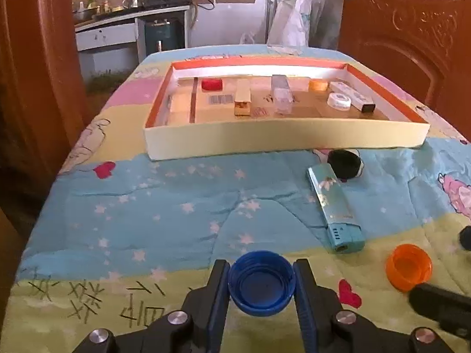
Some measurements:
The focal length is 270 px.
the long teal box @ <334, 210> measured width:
20 mm
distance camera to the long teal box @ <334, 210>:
178 mm
